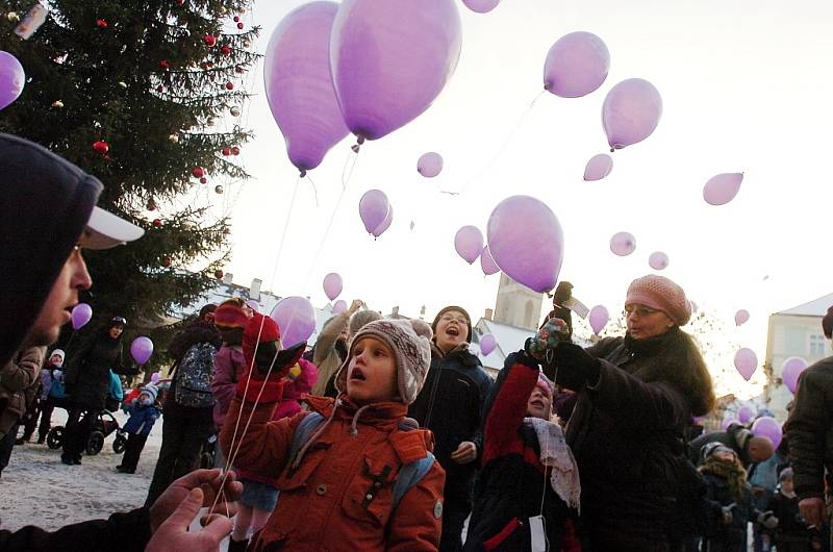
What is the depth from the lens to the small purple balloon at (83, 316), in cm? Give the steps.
Opposite edges: (79, 303), (79, 329)
Physical size parallel to the image plane ≈ 35.8 cm
Size in the image = 329 - 303 = 26 px
Focal length ≈ 580 px
Distance from the camera = focal length * physical size / size in the image = 580 * 35.8 / 26 = 798.6 cm
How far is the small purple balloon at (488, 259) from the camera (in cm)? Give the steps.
Opposite edges: (484, 247), (497, 272)
Physical size parallel to the image plane ≈ 32.1 cm
Size in the image = sqrt((497 - 484)^2 + (272 - 247)^2) = 28 px
Distance from the camera = focal length * physical size / size in the image = 580 * 32.1 / 28 = 664.9 cm
